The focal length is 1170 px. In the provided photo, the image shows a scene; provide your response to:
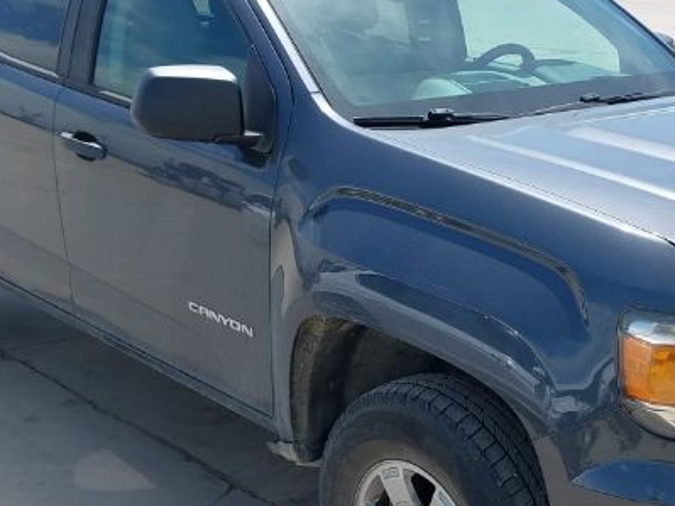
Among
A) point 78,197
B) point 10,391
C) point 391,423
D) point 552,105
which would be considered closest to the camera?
point 391,423

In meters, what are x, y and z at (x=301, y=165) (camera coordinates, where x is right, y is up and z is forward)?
(-0.09, 0.22, 3.00)

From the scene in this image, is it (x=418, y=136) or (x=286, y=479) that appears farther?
(x=286, y=479)

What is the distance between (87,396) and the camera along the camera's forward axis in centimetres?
495

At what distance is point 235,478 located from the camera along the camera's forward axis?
415 centimetres

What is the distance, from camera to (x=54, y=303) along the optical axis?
4.31 m

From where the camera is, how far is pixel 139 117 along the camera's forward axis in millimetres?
3026

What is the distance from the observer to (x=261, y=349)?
324 cm

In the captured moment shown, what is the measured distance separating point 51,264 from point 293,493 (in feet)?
3.85

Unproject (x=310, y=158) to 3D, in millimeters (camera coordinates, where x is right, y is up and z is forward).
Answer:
(-67, 239, 2986)

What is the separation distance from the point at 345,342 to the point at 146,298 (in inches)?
34.6

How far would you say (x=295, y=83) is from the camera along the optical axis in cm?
311

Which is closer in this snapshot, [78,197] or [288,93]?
[288,93]

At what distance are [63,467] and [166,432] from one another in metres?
0.44

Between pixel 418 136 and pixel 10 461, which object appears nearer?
pixel 418 136

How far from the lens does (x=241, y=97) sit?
306cm

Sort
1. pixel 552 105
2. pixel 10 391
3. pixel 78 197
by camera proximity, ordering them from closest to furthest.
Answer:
pixel 552 105 < pixel 78 197 < pixel 10 391

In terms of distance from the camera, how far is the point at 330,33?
3.30 m

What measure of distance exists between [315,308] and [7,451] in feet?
6.55

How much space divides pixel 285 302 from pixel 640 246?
1088mm

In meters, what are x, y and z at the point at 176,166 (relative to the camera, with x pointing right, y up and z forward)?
(-0.46, 0.25, 3.43)

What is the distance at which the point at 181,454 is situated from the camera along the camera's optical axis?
435 cm

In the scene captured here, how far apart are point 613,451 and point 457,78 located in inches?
56.1
